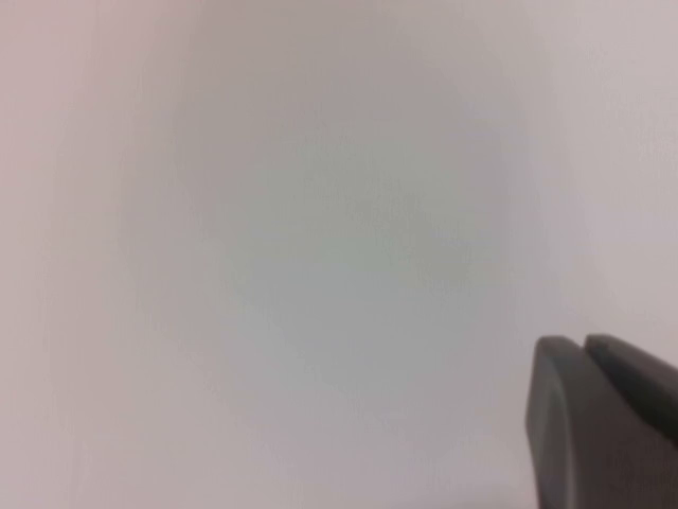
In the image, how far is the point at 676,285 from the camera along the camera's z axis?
19.38 inches

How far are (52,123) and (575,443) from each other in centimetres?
59.2

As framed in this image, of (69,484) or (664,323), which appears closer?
(664,323)

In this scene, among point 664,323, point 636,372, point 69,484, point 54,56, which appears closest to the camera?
point 636,372

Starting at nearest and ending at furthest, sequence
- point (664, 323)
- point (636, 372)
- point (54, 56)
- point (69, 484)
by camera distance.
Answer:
point (636, 372)
point (664, 323)
point (54, 56)
point (69, 484)

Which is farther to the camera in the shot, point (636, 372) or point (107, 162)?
point (107, 162)

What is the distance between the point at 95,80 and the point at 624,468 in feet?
1.896

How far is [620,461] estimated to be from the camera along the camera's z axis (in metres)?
0.069

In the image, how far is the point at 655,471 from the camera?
0.218ft

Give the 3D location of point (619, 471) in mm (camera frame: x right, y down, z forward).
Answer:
(30, 22, 67)

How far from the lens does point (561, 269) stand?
51.6 cm

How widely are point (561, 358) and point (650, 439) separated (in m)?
0.025

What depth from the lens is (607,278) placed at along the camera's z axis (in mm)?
507

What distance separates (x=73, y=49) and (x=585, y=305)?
48.5cm

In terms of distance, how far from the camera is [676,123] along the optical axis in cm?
47.9

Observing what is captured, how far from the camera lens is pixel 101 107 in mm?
567

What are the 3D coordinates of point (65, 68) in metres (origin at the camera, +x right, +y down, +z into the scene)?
(-0.233, -0.170, 0.567)

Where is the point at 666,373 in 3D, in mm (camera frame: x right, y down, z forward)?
(48, 16, 92)

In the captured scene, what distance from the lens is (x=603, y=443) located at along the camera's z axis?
0.075m

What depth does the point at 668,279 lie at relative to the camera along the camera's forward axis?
1.617 ft

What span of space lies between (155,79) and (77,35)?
7.9 cm

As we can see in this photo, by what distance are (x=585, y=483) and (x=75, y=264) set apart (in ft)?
1.969
